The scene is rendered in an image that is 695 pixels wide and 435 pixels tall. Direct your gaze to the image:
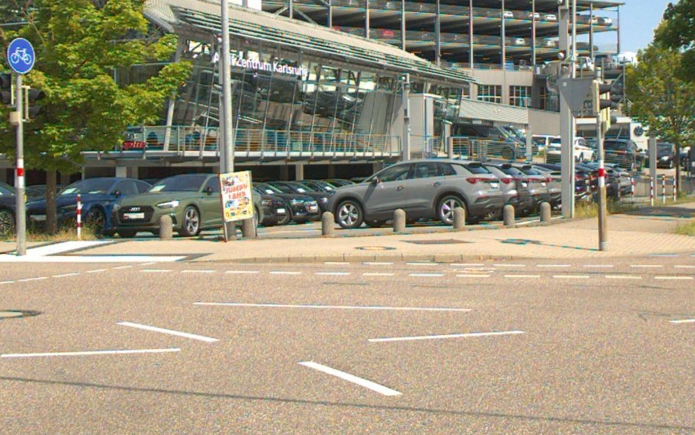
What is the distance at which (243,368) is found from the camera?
8.88 meters

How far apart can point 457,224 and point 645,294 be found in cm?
1128

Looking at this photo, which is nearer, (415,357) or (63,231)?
(415,357)

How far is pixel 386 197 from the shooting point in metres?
28.4

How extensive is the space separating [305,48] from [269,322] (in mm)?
42584

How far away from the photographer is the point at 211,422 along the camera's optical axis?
709cm

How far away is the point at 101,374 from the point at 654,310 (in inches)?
240

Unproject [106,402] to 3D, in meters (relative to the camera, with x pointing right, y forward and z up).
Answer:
(-1.60, 7.60, -1.17)

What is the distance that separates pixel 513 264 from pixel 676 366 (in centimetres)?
977

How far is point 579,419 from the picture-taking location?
6822 millimetres

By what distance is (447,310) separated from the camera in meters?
12.3

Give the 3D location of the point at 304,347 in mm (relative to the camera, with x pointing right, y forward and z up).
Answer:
(-370, 9739, -1061)

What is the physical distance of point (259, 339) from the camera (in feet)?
34.1

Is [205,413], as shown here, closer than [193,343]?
Yes

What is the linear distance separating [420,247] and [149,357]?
38.6 feet

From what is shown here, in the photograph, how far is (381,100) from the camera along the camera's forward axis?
6505 centimetres

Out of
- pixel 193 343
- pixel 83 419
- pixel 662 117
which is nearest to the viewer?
pixel 83 419

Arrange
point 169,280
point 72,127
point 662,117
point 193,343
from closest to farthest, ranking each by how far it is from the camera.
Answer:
point 193,343, point 169,280, point 72,127, point 662,117

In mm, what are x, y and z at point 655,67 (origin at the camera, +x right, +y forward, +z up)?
(11299, 40864, 5214)

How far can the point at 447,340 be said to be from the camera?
10.1 metres

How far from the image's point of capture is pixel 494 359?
29.8ft

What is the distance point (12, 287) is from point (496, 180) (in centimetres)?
1523

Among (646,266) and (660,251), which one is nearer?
(646,266)
